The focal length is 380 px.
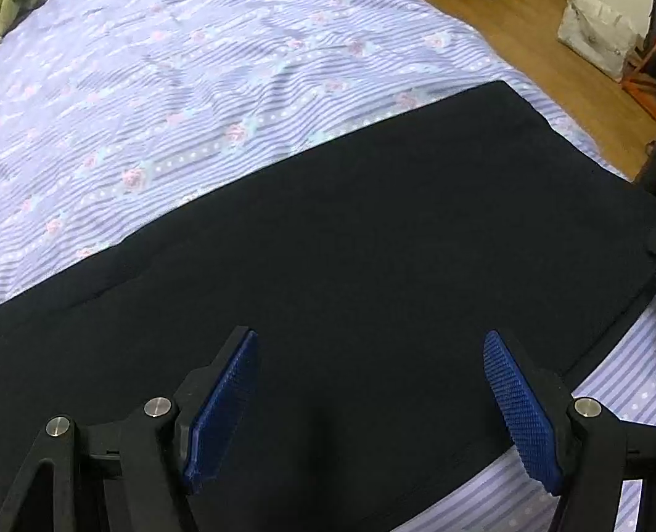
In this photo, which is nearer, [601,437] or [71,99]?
[601,437]

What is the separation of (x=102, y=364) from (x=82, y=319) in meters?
0.034

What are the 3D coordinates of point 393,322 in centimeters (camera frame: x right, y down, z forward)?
(3.2, 2.9, 18.8)

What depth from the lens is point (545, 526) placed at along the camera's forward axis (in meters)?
0.128

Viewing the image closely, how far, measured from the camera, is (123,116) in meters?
0.291

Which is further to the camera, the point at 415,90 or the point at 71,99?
the point at 71,99

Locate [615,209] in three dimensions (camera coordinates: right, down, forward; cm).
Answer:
(19.5, -3.5, 20.3)

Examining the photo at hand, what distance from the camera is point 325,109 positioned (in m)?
0.265

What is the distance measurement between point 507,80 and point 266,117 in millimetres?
208

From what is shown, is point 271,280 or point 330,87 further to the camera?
point 330,87

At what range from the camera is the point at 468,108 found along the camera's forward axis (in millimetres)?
254

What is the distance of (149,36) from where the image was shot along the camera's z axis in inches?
14.36

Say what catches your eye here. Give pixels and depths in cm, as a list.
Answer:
- bed [205, 50]: 32.9 cm
- wooden floor [507, 7]: 123.2 cm

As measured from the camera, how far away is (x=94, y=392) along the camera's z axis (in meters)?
0.177

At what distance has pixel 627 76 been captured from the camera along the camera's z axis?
95.6 cm

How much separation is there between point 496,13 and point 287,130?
1.518 m

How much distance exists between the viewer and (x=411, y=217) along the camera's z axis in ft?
0.707

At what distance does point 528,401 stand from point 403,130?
211 mm
